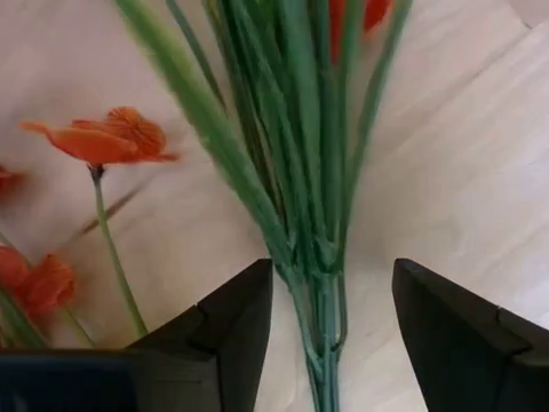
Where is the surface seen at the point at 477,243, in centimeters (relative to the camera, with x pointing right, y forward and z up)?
(6.1, 10.9, -1.1)

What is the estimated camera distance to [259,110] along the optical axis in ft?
0.344

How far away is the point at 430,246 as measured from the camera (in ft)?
0.361

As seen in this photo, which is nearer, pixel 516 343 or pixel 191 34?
pixel 516 343

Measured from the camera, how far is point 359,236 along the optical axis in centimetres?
11.1

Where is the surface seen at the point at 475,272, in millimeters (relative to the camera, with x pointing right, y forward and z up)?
(62, 111, -20)

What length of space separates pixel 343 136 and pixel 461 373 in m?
0.065

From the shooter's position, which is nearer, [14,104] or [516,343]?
[516,343]

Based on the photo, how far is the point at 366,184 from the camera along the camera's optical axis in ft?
0.353

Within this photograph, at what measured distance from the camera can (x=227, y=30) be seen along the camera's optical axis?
10.0 centimetres

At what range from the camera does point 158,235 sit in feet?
0.384

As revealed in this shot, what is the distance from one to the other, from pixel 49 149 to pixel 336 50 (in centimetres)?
9.0

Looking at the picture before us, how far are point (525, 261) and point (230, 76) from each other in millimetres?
103

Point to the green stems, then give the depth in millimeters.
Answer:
(311, 275), 113 millimeters

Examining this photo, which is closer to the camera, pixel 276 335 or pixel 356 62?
pixel 356 62

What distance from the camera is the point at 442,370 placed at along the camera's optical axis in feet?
0.243

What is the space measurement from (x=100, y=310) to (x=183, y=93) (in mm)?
76

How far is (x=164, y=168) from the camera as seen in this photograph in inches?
4.42
